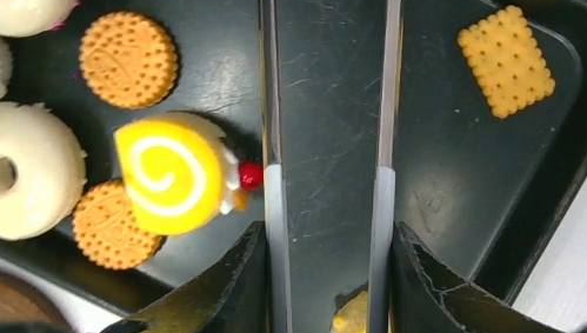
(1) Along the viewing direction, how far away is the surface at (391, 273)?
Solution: ~128 millimeters
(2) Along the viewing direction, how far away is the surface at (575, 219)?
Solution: ~253 millimeters
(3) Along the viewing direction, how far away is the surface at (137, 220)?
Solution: ~253 millimeters
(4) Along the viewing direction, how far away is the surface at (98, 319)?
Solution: ~304 millimeters
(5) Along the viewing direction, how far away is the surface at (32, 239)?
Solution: ~288 millimeters
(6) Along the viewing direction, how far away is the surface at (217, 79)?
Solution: ~270 millimeters
